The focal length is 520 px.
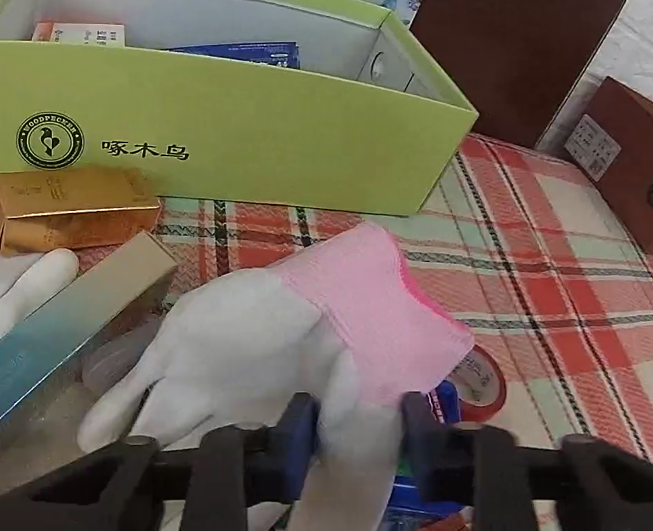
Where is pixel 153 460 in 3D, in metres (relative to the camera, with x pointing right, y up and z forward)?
(-0.033, -0.036, 0.088)

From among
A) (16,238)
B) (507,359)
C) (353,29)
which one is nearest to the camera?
(16,238)

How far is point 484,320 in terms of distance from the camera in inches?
12.14

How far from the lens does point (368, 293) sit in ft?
0.528

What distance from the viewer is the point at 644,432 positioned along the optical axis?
291 millimetres

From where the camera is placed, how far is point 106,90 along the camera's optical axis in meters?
0.214

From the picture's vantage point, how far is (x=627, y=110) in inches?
18.41

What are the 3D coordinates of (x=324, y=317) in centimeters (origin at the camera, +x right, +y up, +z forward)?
(-0.1, -1.5, 15.3)

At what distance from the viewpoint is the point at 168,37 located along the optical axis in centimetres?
34.6

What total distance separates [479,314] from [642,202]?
286mm

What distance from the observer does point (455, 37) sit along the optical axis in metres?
0.417

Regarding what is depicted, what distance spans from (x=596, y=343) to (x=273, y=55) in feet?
1.008

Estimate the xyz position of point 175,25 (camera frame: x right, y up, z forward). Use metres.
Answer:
(-0.114, 0.178, 0.341)

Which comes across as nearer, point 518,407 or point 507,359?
point 518,407

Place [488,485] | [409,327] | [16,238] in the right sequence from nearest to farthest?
[488,485], [409,327], [16,238]

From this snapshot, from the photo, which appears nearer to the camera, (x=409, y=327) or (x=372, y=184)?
(x=409, y=327)

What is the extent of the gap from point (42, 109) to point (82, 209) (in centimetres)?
5.6

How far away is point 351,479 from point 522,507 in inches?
2.58

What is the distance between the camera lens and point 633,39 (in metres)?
0.473

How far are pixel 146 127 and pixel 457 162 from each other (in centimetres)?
27.0

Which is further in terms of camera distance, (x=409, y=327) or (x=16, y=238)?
(x=16, y=238)

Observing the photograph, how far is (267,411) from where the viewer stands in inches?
5.87

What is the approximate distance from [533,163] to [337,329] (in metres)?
0.404
